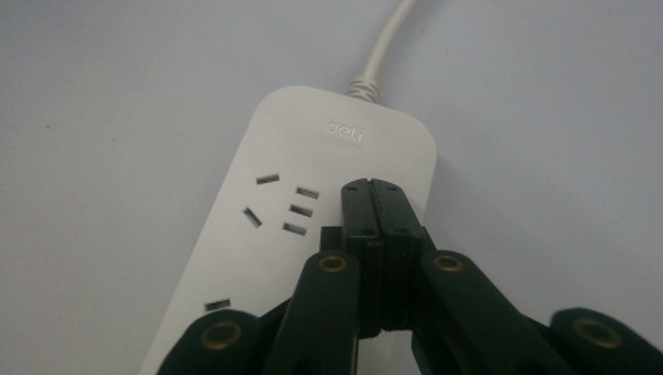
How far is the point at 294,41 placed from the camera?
0.574 ft

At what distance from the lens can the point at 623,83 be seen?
170 mm

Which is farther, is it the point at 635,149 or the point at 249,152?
the point at 635,149

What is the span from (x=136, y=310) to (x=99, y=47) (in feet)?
0.435

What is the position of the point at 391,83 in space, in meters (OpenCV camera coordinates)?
(0.030, -0.052, 0.169)

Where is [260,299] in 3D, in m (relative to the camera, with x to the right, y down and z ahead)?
(-0.022, 0.035, 0.105)

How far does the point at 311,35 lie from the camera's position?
6.94 inches

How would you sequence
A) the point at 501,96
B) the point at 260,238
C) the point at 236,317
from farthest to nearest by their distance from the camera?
the point at 501,96, the point at 260,238, the point at 236,317

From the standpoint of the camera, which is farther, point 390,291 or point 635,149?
point 635,149

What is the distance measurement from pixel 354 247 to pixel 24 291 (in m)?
0.142

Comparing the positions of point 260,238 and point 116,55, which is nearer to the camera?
point 260,238

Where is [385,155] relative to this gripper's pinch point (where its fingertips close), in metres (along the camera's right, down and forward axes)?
(0.011, -0.018, 0.009)

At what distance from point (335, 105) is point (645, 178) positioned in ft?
0.479

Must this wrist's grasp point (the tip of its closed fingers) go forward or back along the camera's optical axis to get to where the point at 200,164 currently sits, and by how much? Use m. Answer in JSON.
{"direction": "forward", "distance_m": 0.040}

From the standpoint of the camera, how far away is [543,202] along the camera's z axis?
149mm

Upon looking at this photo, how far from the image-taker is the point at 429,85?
0.554ft

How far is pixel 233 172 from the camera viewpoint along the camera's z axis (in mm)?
119

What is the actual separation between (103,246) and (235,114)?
0.259 ft

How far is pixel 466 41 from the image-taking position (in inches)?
7.00

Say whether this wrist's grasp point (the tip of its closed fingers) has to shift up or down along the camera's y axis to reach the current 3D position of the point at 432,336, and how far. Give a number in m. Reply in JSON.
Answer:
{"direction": "down", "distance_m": 0.023}

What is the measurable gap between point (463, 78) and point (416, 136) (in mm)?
68

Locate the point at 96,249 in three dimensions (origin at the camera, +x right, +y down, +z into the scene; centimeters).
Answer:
(-9.7, 2.6, 13.9)

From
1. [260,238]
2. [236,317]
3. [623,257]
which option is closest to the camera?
[236,317]

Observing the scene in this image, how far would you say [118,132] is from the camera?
15.7cm

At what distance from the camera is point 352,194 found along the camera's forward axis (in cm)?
9.0

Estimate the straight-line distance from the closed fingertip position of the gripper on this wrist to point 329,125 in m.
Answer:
0.033
